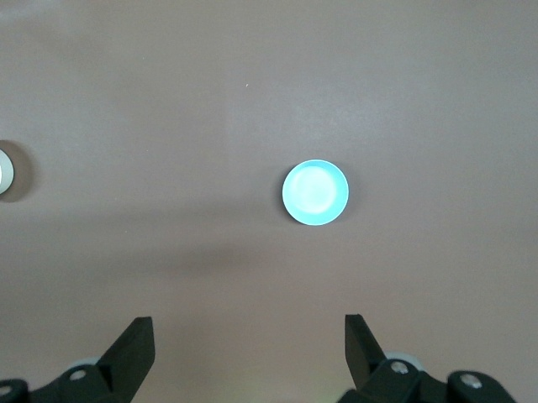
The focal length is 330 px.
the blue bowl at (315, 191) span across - 12.6 centimetres
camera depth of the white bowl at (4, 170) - 60.3 centimetres
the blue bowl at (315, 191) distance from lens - 62.8 centimetres
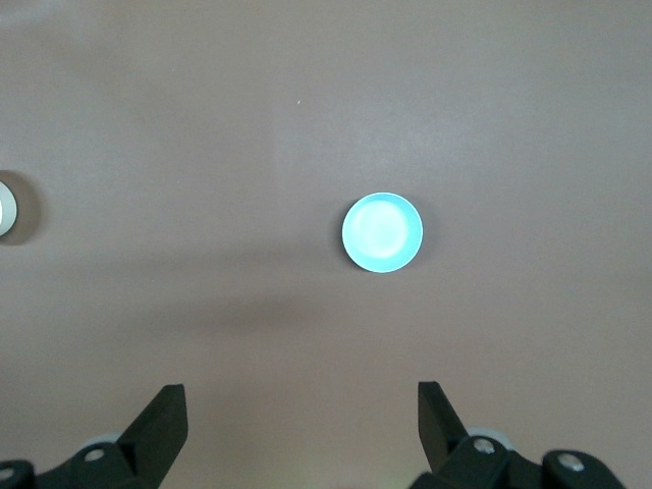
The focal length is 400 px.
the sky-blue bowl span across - 12.6 centimetres
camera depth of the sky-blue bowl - 62.6 centimetres
